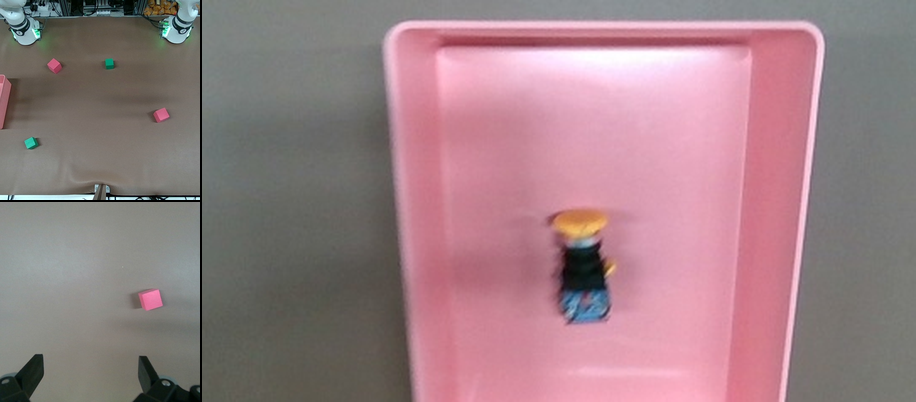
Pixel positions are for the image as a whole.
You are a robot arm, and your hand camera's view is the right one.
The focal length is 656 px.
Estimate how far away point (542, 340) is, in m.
0.521
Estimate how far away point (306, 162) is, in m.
0.470
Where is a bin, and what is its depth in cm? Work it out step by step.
Pixel: (415, 275)
Edges: (403, 270), (798, 270)
Span in the image = 798 − 403 = 395 px
Real span ≈ 24.5 cm
Distance = focal length × real span / span in the image = 656 × 24.5 / 395 = 40.7 cm
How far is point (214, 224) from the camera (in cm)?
48.2
